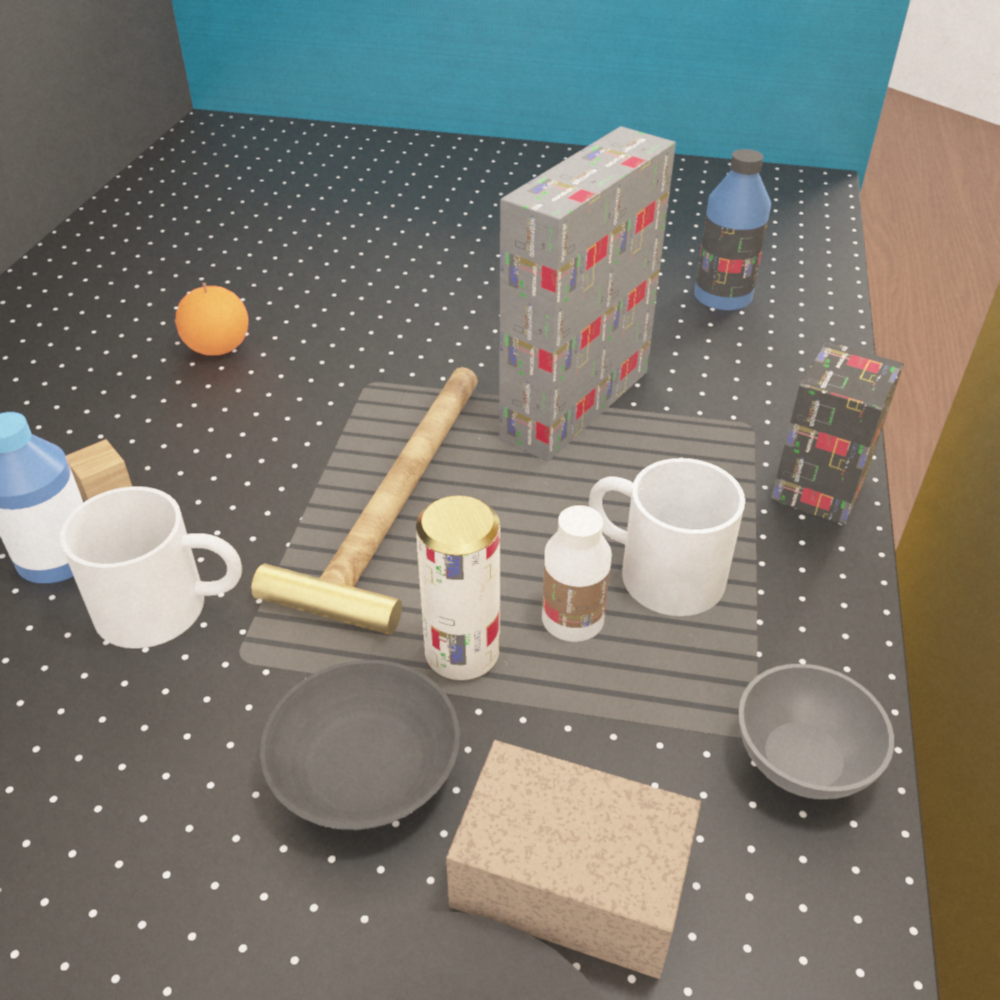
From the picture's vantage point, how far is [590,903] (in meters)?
0.526

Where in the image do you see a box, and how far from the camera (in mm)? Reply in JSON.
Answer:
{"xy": [835, 430], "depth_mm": 775}

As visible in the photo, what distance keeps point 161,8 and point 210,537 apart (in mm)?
978

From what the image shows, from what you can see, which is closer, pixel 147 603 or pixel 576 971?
pixel 576 971

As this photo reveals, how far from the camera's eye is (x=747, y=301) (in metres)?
1.072

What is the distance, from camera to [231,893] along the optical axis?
591 millimetres

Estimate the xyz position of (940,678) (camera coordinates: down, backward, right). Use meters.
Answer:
(0.249, -1.396, 0.614)

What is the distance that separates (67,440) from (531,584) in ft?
1.474

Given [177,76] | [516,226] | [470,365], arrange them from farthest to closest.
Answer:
[177,76] > [470,365] > [516,226]

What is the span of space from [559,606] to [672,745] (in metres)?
0.122

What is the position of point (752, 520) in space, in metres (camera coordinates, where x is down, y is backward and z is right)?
(0.017, -0.828, 0.209)

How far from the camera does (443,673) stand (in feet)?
2.298

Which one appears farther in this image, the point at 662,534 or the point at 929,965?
the point at 662,534

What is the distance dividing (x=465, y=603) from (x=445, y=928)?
0.193 m

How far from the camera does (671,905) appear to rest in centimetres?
52.6

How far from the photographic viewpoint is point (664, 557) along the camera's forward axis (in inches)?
28.16

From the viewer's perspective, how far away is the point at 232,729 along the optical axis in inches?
26.60

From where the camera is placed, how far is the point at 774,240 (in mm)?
1183
